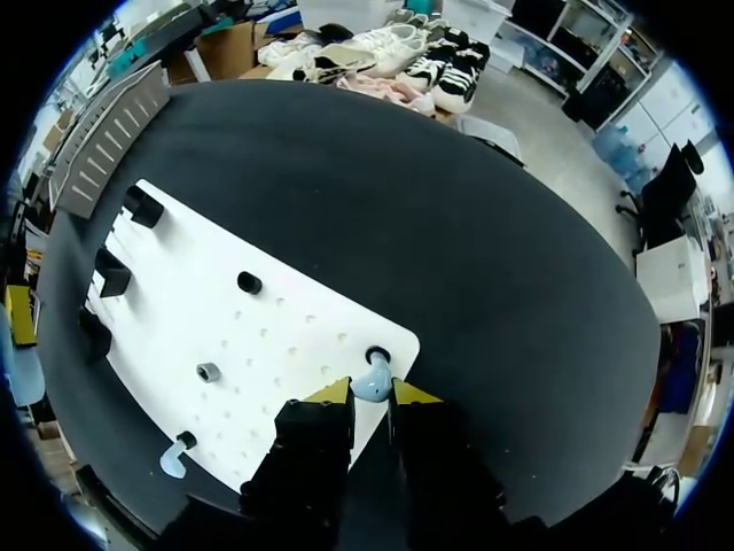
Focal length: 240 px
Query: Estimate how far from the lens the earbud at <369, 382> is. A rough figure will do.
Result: approximately 4 in
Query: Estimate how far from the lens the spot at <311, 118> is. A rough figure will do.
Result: approximately 6 in
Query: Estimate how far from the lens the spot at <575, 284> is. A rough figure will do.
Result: approximately 6 in
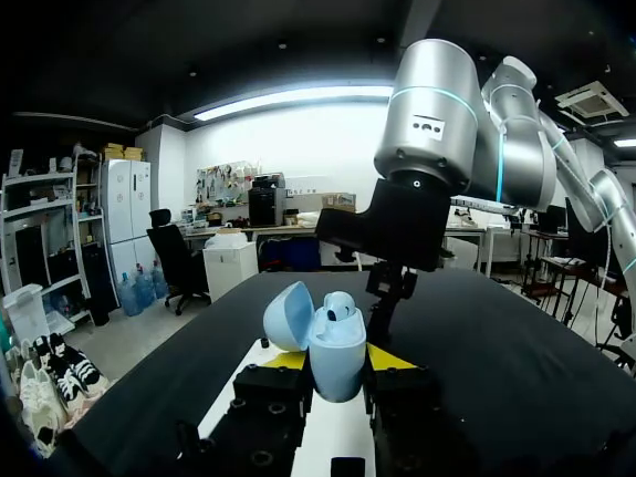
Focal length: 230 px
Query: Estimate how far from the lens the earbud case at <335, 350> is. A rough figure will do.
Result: approximately 3 in
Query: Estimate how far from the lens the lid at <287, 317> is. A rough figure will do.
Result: approximately 4 in
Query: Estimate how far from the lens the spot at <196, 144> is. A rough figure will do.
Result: approximately 132 in
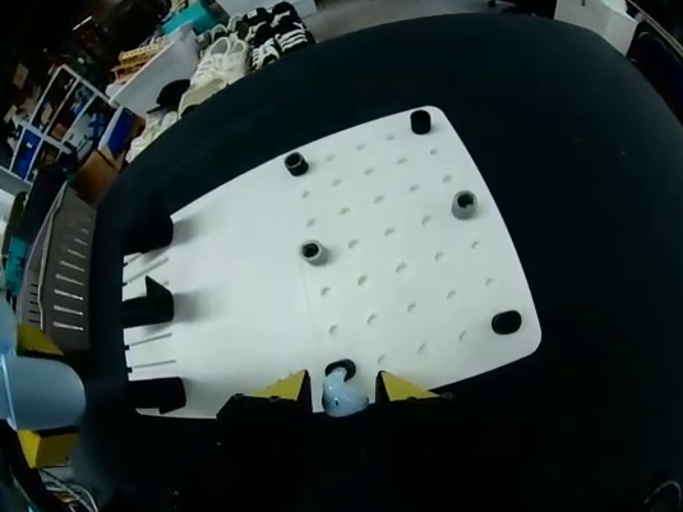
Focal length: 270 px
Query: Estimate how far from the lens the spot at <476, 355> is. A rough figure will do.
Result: approximately 4 in
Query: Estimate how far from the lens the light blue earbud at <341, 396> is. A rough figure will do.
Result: approximately 4 in
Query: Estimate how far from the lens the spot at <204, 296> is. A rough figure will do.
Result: approximately 6 in
